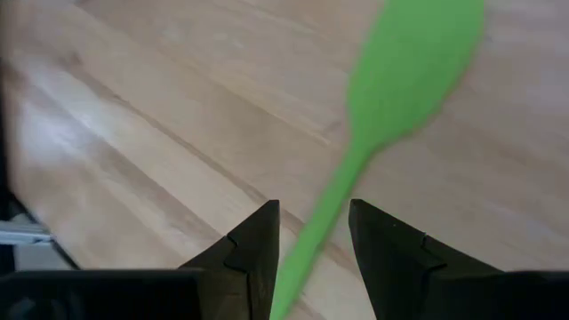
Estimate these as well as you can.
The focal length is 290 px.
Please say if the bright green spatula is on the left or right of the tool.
right
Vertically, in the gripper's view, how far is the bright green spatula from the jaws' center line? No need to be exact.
up by 6 centimeters
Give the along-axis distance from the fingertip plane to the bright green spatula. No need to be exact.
3 centimeters
